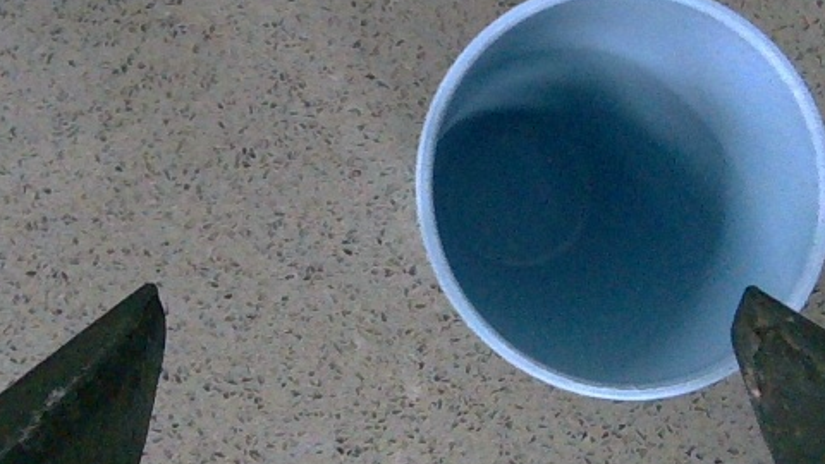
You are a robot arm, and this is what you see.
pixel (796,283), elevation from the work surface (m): 0.103
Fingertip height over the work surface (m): 0.123
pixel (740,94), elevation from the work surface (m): 0.092
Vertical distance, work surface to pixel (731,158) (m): 0.080
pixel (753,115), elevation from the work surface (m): 0.092
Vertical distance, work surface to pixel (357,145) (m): 0.000
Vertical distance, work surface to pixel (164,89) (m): 0.000
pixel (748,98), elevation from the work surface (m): 0.093
